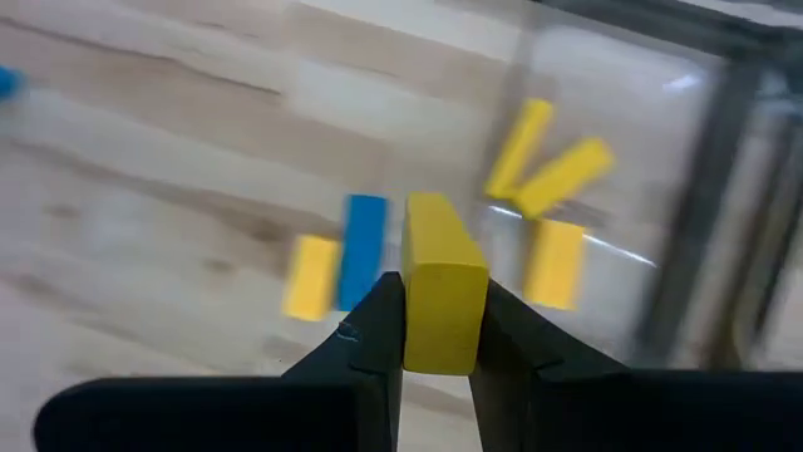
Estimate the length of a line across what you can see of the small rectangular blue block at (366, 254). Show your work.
Physical span: about 3.0 cm
Opposite edges: (343, 251), (381, 256)
Apparent span = sqrt((381 - 343)^2 + (256 - 251)^2) = 38 px
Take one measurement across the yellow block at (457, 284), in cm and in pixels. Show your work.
Physical span: about 1.6 cm
Opposite edges: (404, 284), (487, 284)
Apparent span = 487 - 404 = 83 px
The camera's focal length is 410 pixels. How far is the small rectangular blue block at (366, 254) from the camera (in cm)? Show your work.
Depth = focal length * physical span / apparent span = 410 * 3.0 / 38 = 32.4 cm
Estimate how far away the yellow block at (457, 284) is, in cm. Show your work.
Depth = focal length * physical span / apparent span = 410 * 1.6 / 83 = 7.9 cm
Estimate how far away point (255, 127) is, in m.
0.333
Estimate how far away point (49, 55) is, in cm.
34.3
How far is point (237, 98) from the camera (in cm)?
33.4
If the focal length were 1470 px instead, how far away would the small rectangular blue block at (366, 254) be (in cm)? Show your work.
Depth = focal length * physical span / apparent span = 1470 * 3.0 / 38 = 116.1 cm
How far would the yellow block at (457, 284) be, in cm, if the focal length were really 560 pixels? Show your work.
Depth = focal length * physical span / apparent span = 560 * 1.6 / 83 = 10.8 cm
